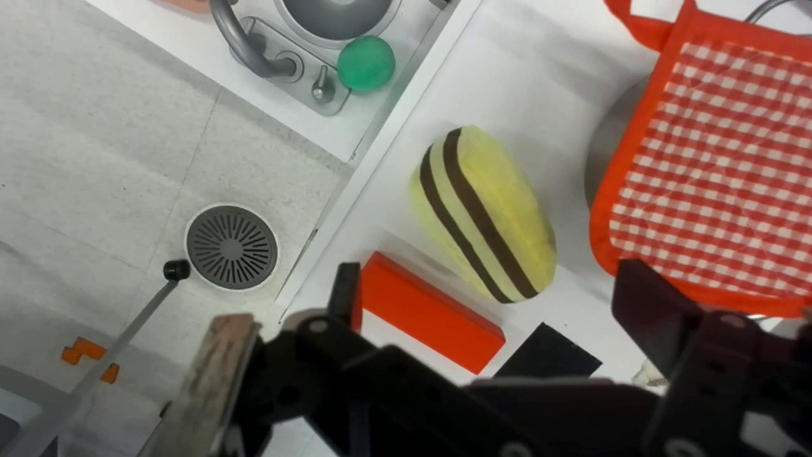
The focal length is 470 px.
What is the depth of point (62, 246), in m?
1.21
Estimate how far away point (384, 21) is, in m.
0.57
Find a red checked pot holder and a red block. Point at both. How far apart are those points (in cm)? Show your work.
Red checked pot holder: at (717, 171), depth ≈ 19.2 cm
Red block: at (431, 311), depth ≈ 27.0 cm
Difference in the image plane ≈ 13.4 cm
Depth difference = 27.0 − 19.2 = 7.8 cm
Straight-line distance = √(difference in the image plane² + depth difference²) = √(13.4² + 7.8²) = 15.5 cm
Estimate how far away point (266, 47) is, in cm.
58.3
